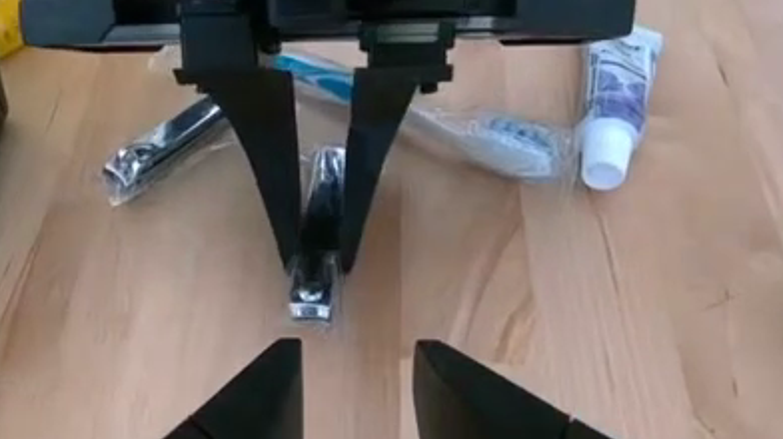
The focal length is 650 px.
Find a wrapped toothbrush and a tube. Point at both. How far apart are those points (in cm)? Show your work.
Wrapped toothbrush: at (438, 120), depth: about 25.9 cm
Tube: at (616, 96), depth: about 25.1 cm
Gap in the image plane: about 6.9 cm
Depth gap = 25.9 - 25.1 = 0.8 cm
Straight-line distance = sqrt(gap in the image plane^2 + depth gap^2) = sqrt(6.9^2 + 0.8^2) = 6.9 cm
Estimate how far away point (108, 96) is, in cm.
28.5
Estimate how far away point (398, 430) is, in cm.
20.2
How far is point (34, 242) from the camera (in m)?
0.246
